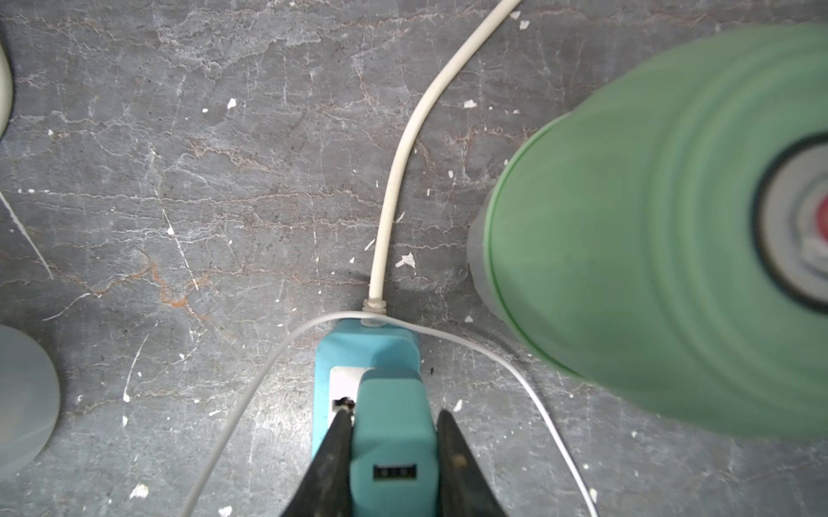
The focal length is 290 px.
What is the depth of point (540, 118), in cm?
15.9
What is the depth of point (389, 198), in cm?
15.8
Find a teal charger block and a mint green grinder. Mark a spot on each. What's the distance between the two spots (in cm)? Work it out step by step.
Teal charger block: pixel (395, 465), depth ≈ 7.1 cm
Mint green grinder: pixel (648, 238), depth ≈ 5.3 cm
Offset across the image ≈ 6.9 cm
Depth offset = 7.1 - 5.3 = 1.8 cm
Distance = sqrt(offset across the image^2 + depth offset^2) = sqrt(6.9^2 + 1.8^2) = 7.1 cm
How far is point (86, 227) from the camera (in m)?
0.169
